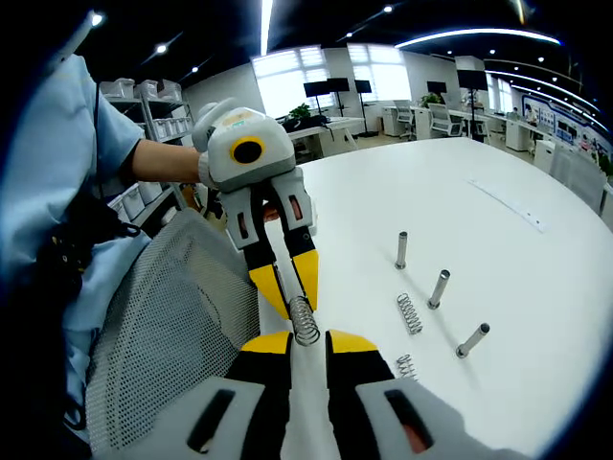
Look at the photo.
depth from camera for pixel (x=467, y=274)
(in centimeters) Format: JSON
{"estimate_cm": 22.7}
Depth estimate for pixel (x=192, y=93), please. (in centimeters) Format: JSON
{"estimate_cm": 316.7}
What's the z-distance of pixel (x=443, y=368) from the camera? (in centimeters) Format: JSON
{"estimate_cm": 14.6}
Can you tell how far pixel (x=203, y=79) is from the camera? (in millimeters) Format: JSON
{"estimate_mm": 3034}
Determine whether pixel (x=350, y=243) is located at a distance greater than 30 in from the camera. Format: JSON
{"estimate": false}
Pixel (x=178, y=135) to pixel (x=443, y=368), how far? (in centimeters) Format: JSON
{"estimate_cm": 311.3}
